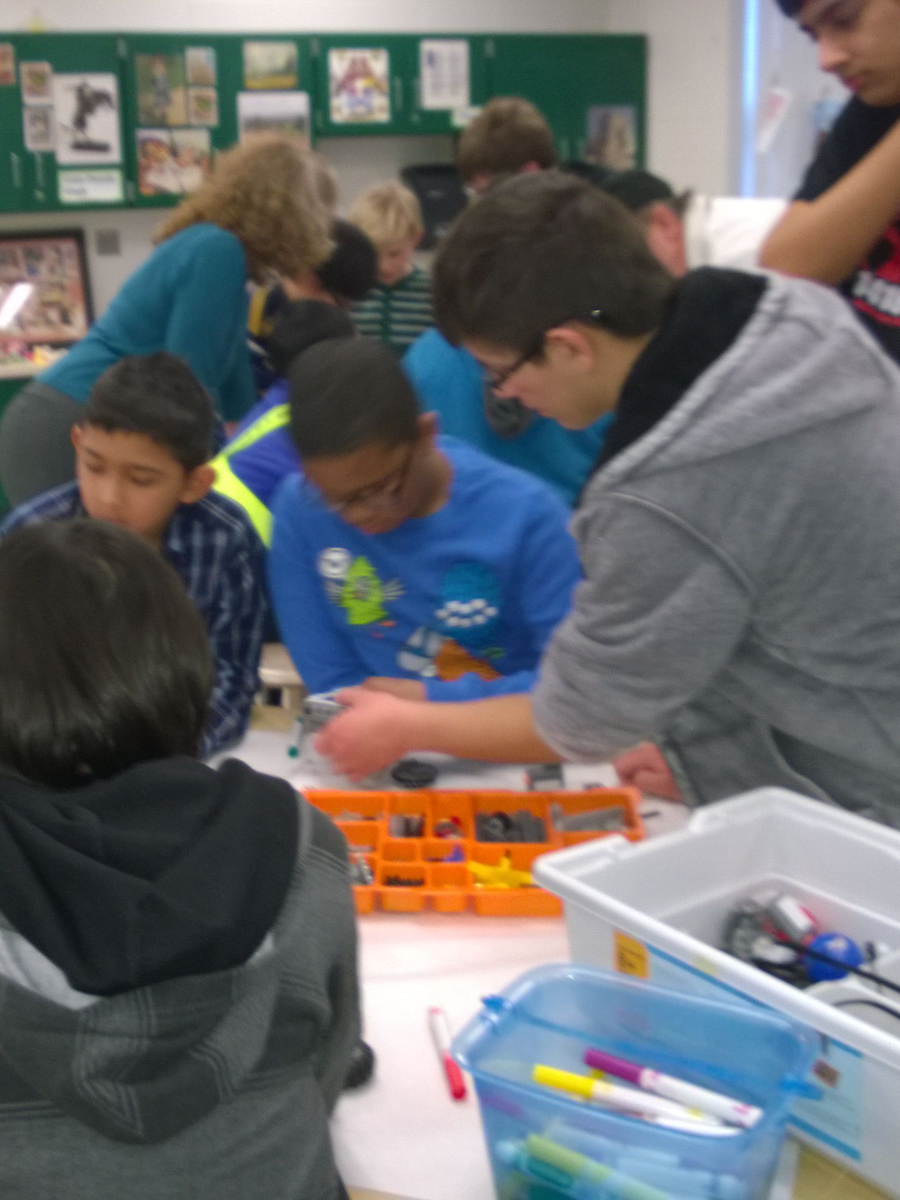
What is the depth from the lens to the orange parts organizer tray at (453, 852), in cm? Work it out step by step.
Edges: (308, 801), (640, 799)
Real size parallel to the image plane ≈ 36.2 cm
Size in the image = √((640 - 308)² + (801 - 799)²) = 332 px
Focal length ≈ 1480 px
Distance from the camera = focal length · real size / size in the image = 1480 · 36.2 / 332 = 161.4 cm
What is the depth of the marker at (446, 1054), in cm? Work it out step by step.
Edges: (431, 1007), (462, 1101)
Real size parallel to the image plane ≈ 8.5 cm
Size in the image = √((462 - 431)² + (1101 - 1007)²) = 99 px
Distance from the camera = focal length · real size / size in the image = 1480 · 8.5 / 99 = 127.1 cm
